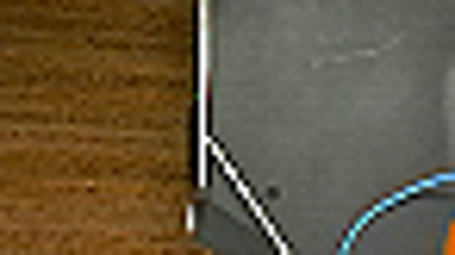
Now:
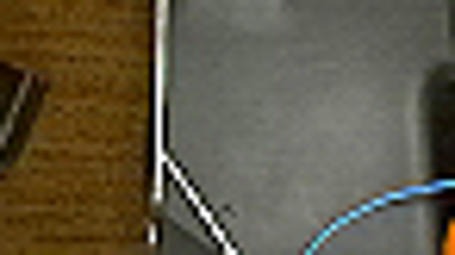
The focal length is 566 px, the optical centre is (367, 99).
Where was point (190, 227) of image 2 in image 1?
[233, 208]
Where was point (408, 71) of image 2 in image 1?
[445, 59]
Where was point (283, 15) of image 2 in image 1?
[322, 4]
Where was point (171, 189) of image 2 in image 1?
[214, 171]
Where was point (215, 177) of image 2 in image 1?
[258, 159]
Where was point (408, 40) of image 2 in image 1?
[444, 28]
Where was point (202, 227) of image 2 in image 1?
[246, 208]
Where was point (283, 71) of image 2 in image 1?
[323, 58]
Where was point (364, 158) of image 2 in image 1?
[403, 143]
